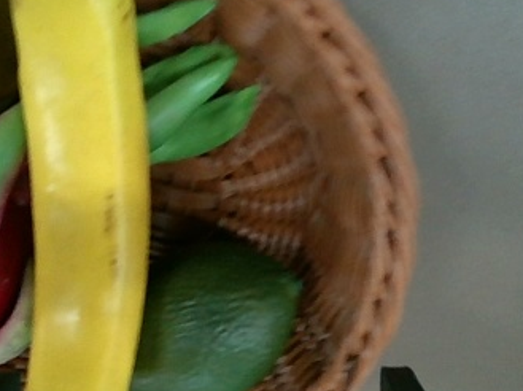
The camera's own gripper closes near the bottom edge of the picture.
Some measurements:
Q1. In the approach direction, what's the distance between the fingertips and the green lime at column 223, row 301, in inches? Answer in JSON.
A1. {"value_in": 2.8}

Q2. Which way is the basket at column 313, row 185 from the gripper, left or right? Answer in JSON.
A2. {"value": "right"}

Q3. Along the line the hand is pointing, how far ahead of the fingertips does the basket at column 313, row 185 lie, in inches? Answer in JSON.
A3. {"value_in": 4.5}

